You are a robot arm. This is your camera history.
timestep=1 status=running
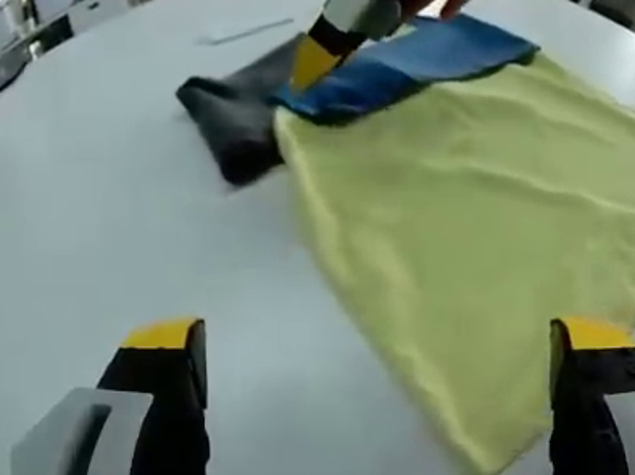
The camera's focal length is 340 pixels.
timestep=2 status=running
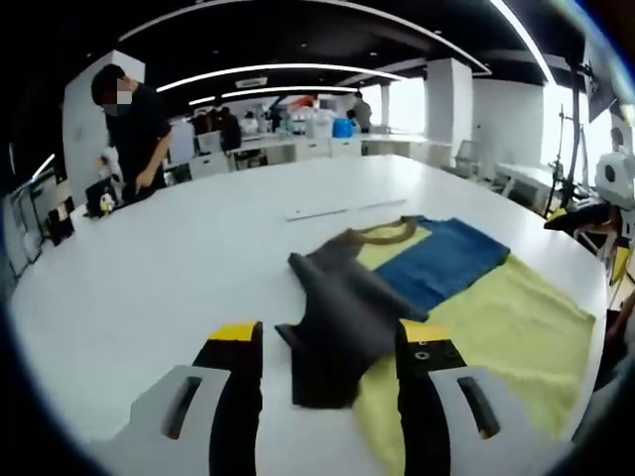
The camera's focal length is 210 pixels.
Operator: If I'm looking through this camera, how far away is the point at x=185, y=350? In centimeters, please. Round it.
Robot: 16
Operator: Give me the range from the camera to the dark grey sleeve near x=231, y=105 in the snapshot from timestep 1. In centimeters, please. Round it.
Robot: 28
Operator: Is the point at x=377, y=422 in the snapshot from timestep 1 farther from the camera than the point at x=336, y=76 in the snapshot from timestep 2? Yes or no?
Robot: No
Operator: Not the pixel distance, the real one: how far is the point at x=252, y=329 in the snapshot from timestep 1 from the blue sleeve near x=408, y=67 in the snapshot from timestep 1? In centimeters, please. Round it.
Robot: 27
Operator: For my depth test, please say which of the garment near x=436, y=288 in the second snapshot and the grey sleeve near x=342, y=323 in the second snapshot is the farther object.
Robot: garment
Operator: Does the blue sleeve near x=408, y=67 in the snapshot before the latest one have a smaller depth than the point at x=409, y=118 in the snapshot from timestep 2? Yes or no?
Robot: Yes
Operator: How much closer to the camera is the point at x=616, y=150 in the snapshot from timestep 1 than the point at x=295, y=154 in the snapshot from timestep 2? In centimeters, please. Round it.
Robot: 200
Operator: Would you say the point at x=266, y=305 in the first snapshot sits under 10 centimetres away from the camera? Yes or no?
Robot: No
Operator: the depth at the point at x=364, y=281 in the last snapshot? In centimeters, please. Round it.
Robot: 23
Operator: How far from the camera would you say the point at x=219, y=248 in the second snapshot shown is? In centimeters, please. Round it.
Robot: 34
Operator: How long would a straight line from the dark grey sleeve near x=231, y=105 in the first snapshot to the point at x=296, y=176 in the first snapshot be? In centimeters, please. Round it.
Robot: 10
